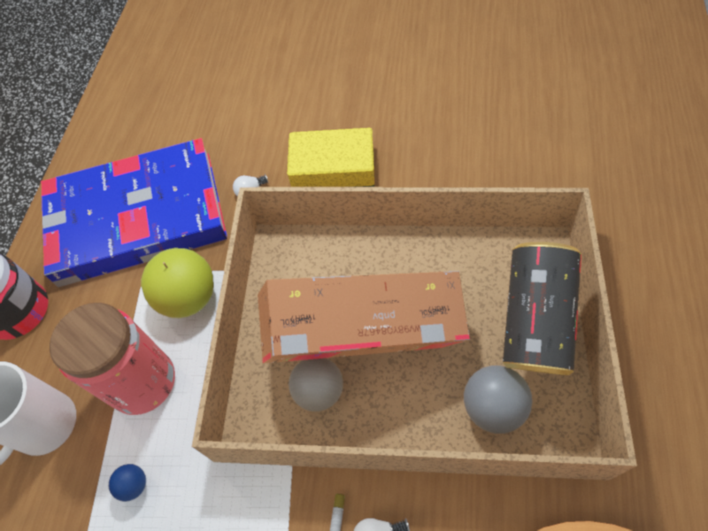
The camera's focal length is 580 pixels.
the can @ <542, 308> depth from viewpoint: 0.54 meters
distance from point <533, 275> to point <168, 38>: 0.72 meters
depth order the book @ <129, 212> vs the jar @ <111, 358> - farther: the book
